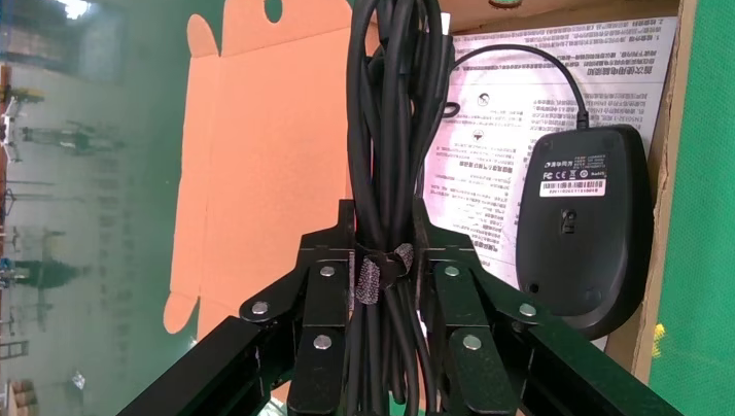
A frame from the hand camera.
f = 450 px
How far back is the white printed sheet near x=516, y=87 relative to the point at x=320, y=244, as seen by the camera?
Approx. 11.8 cm
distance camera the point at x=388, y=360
Approx. 15.8 cm
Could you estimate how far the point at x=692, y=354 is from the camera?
Approx. 20.3 cm
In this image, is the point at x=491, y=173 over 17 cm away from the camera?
Yes
